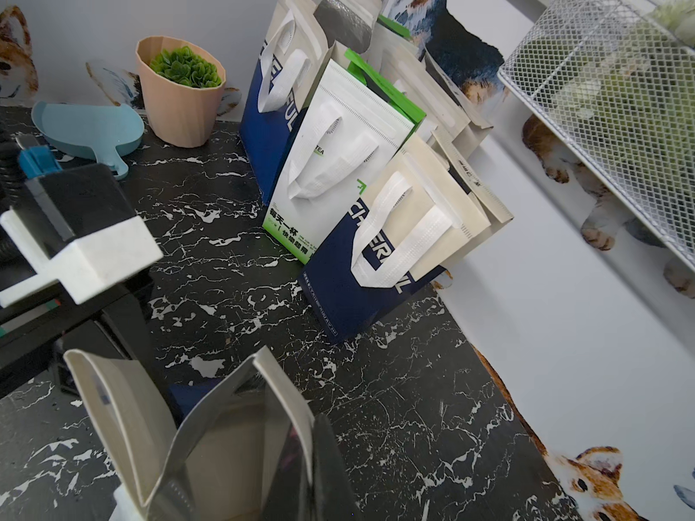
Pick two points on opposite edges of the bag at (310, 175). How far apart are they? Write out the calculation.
True size ≈ 27.1 cm
Opposite edges: (268, 231), (384, 79)
Size in the image = √((384 − 268)² + (231 − 79)²) = 191 px
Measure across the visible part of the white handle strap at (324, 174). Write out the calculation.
True size ≈ 13.3 cm
Opposite edges: (290, 197), (375, 141)
Size in the image = √((375 − 290)² + (197 − 141)²) = 102 px
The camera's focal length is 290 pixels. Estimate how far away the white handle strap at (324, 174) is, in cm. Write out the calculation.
Depth = focal length × true size / size in the image = 290 × 13.3 / 102 = 37.8 cm
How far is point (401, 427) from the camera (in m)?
0.43
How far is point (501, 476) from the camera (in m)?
0.45
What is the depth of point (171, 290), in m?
0.40
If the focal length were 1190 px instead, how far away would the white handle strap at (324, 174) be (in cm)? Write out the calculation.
Depth = focal length × true size / size in the image = 1190 × 13.3 / 102 = 155.2 cm
